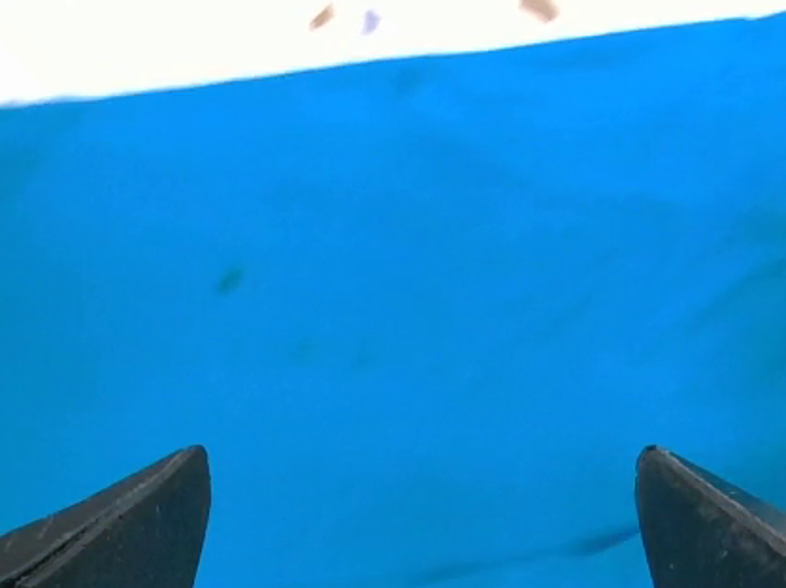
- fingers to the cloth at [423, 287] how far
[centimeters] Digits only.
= 17.9
